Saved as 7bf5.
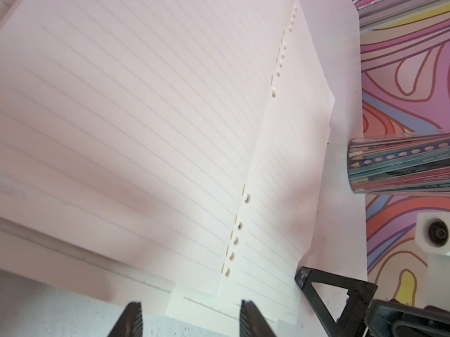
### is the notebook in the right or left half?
Left

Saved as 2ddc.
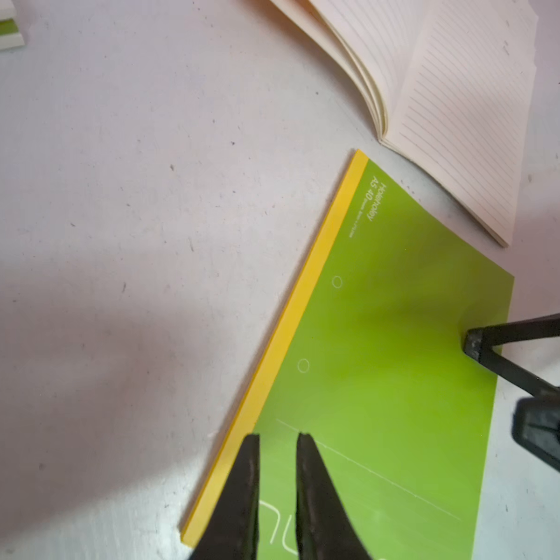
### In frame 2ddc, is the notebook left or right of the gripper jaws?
Right

